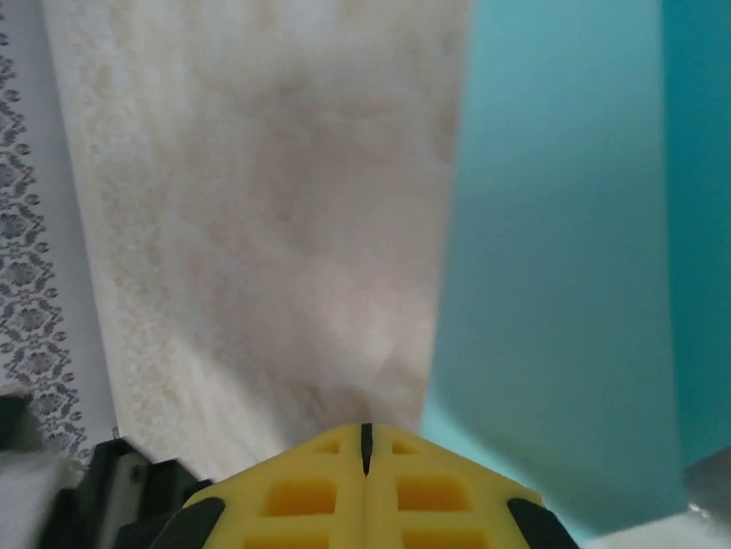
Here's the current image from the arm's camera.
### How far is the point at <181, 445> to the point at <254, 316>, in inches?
8.5 inches

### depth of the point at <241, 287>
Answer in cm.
21.3 centimetres

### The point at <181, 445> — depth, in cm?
35.9 centimetres

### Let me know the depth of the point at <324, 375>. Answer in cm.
16.8 centimetres

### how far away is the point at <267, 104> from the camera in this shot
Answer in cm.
16.6 centimetres

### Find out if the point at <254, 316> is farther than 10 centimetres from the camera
yes

